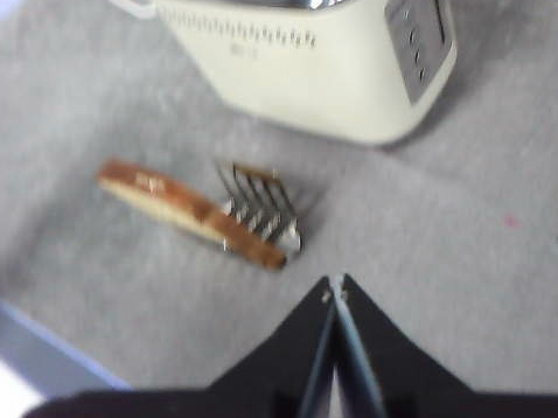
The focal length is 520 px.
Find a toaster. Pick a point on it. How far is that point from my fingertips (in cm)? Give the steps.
Where the fingertips would meet: pixel (340, 313), depth ~ 12.3 cm
Toaster: pixel (309, 13), depth ~ 35.9 cm
Forward = object depth - fingertip depth = 35.9 - 12.3 = 23.6 cm
Right of the fingertips ~ -1.9 cm
Down from the fingertips ~ -14.8 cm
Total distance = sqrt(forward**2 + right**2 + down**2) = sqrt(23.6**2 + (-1.9)**2 + (-14.8)**2) = 27.9 cm
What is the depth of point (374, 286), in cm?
41.8
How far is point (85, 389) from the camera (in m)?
0.453
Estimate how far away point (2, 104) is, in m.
0.741
